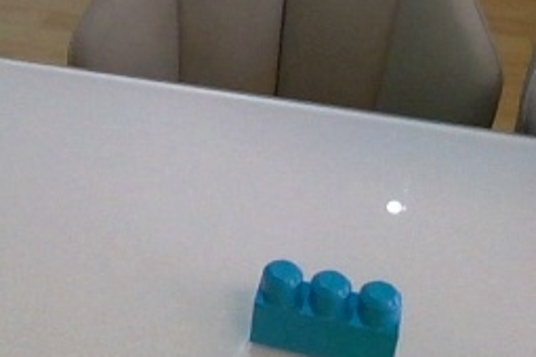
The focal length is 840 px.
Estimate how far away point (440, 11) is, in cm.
86.6
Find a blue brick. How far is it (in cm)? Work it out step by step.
Pixel: (320, 320)
Endpoints: (255, 298), (398, 330)
Span in pixels = sqrt((398 - 255)^2 + (330 - 298)^2) = 147 px
Real span ≈ 9.3 cm
Depth = focal length * real span / span in pixels = 840 * 9.3 / 147 = 53.1 cm
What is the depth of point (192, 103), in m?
0.870
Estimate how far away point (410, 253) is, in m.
0.669
